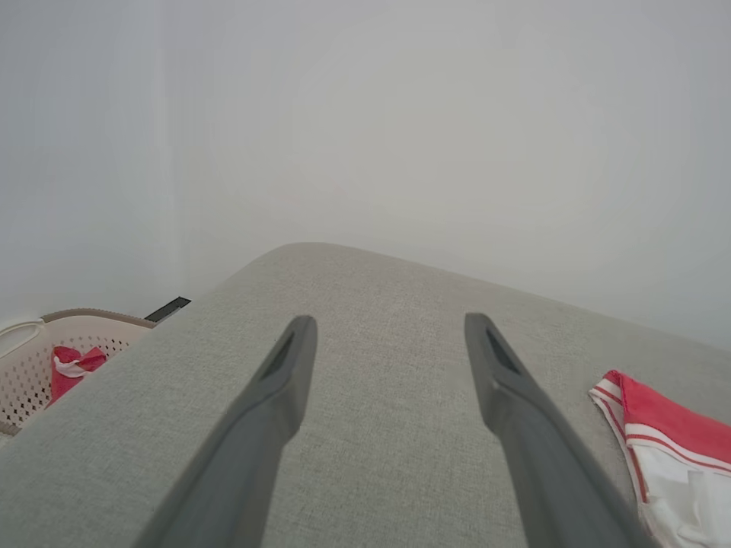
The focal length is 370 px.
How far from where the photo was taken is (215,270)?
0.908 meters

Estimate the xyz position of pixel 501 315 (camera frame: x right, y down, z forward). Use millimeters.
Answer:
(160, 49, 432)

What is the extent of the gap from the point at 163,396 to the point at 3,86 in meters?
0.519

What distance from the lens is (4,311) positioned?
599 millimetres

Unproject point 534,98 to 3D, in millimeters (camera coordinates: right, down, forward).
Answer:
(256, -266, 539)

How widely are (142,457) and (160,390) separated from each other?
2.21 inches

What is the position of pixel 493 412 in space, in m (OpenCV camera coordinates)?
(0.027, 0.030, 0.079)

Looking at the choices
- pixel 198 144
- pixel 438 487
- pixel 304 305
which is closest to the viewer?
pixel 438 487

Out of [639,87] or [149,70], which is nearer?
[639,87]

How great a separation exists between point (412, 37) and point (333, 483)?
59.0cm

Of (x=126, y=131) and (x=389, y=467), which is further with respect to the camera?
(x=126, y=131)

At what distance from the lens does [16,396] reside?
61.6cm

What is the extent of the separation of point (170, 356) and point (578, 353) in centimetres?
38.7

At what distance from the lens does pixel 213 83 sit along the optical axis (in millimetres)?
684

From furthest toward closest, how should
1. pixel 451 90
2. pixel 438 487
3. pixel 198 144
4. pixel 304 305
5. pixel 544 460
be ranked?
pixel 198 144, pixel 451 90, pixel 304 305, pixel 438 487, pixel 544 460

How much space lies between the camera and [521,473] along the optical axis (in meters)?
0.067

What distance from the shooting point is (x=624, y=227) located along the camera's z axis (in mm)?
592

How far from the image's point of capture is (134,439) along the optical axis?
0.254 m

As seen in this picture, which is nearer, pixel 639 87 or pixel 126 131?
pixel 639 87

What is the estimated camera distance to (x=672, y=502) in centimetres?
23.2

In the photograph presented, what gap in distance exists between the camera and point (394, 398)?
304mm

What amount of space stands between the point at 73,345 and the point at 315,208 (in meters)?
0.502

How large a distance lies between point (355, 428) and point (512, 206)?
1.613ft
